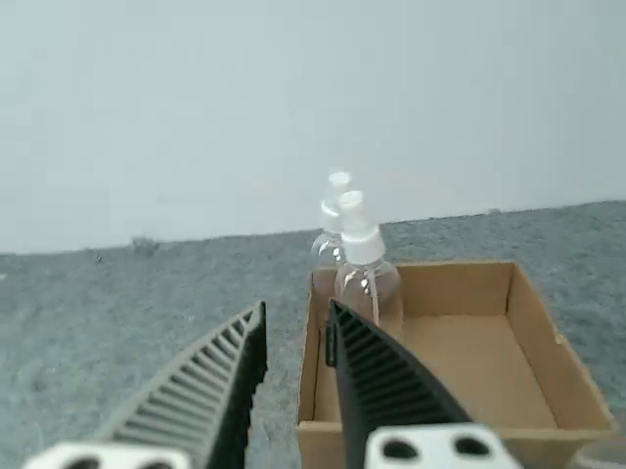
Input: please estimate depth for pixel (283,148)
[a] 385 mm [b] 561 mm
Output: [b]
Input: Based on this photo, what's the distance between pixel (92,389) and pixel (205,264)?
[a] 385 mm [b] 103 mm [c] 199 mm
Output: [c]
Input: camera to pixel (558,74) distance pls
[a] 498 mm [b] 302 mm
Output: [a]
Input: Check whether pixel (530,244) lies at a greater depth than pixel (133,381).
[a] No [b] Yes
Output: [b]
